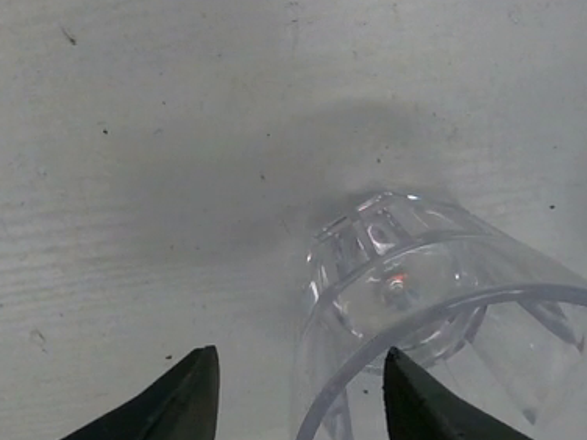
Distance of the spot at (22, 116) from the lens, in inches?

~6.9 inches

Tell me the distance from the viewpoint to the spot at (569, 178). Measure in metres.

~0.195 metres

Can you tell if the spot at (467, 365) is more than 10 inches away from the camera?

no

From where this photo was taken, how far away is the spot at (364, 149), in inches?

~7.3 inches

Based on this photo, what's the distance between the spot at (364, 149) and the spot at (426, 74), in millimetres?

~28 millimetres

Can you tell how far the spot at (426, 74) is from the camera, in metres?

~0.181 metres

